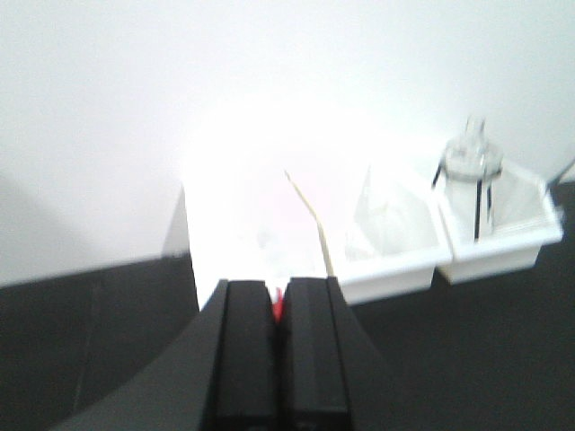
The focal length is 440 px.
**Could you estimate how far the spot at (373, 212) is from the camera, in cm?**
67.2cm

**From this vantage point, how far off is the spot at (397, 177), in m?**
0.640m

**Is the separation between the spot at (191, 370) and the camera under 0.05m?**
No

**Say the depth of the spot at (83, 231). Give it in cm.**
66.2cm

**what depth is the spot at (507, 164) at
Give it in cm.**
65.6cm

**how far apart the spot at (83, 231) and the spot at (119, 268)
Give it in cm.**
7.7cm

